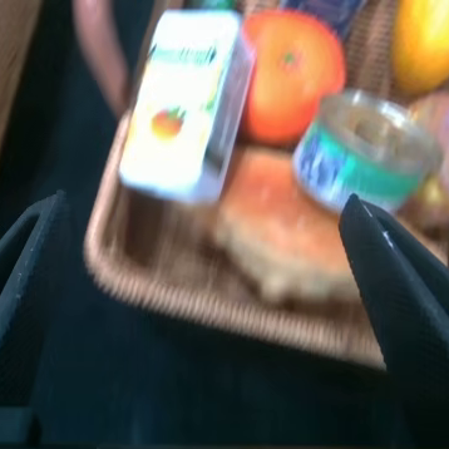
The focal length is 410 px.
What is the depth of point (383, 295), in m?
0.108
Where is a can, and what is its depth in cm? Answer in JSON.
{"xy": [368, 154], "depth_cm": 18.8}
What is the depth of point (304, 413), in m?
0.256
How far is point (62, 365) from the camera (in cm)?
25.3
